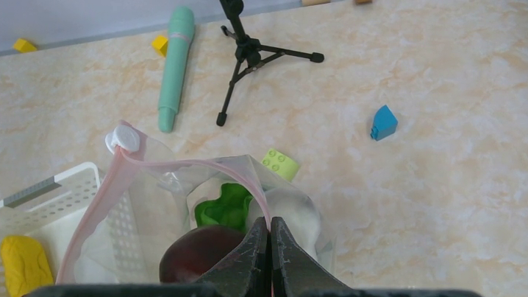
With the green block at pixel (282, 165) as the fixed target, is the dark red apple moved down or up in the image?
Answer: Up
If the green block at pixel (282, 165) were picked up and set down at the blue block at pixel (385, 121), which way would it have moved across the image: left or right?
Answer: Right
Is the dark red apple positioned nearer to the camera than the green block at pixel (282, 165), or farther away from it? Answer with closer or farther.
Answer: Closer
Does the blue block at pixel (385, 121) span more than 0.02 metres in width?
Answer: Yep
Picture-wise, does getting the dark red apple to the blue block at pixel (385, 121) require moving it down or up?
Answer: Up
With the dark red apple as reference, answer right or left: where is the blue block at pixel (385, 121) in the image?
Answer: Right
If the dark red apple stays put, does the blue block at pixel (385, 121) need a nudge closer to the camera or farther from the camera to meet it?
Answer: Closer
